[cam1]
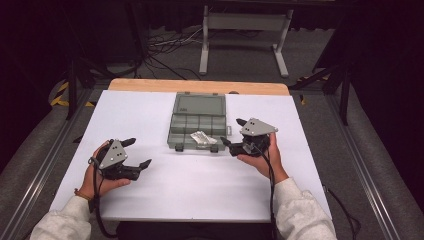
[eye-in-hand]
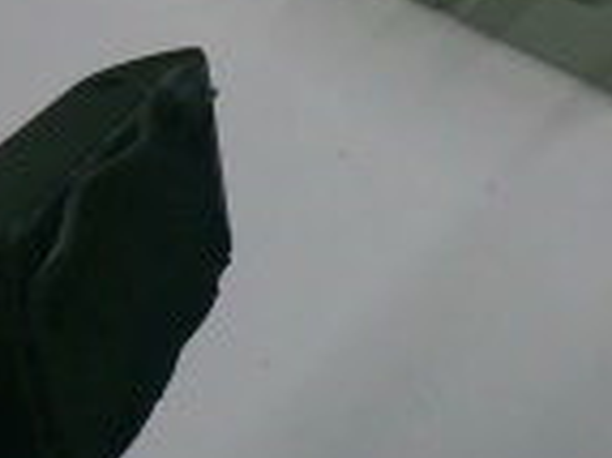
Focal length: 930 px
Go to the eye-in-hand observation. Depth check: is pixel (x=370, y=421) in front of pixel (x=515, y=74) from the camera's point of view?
Yes
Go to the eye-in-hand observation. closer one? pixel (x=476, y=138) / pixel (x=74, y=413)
pixel (x=74, y=413)
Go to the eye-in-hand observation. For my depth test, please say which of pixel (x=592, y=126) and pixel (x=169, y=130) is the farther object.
pixel (x=592, y=126)
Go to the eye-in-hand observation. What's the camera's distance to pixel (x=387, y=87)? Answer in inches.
9.3
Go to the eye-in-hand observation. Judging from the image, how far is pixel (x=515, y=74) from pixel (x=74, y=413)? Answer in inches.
6.5
